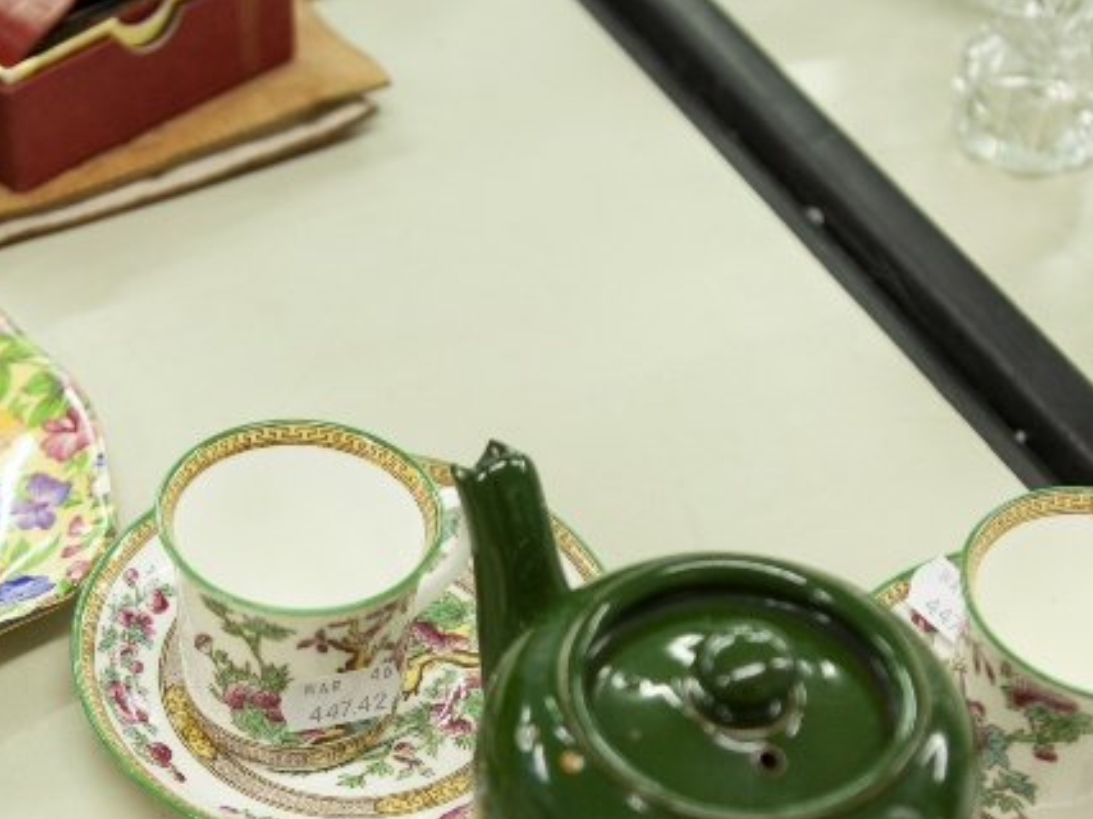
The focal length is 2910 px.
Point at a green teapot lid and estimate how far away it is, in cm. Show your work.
Pixel: (741, 692)
Endpoints: (566, 656), (917, 725)
Size in the image = √((917 - 566)² + (725 - 656)²) = 358 px
True size ≈ 6.9 cm
Depth = focal length × true size / size in the image = 2910 × 6.9 / 358 = 56.1 cm
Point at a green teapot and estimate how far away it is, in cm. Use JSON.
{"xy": [728, 802], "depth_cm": 55.3}
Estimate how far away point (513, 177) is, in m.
0.863
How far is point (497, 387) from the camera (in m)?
0.795
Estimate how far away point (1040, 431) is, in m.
0.787
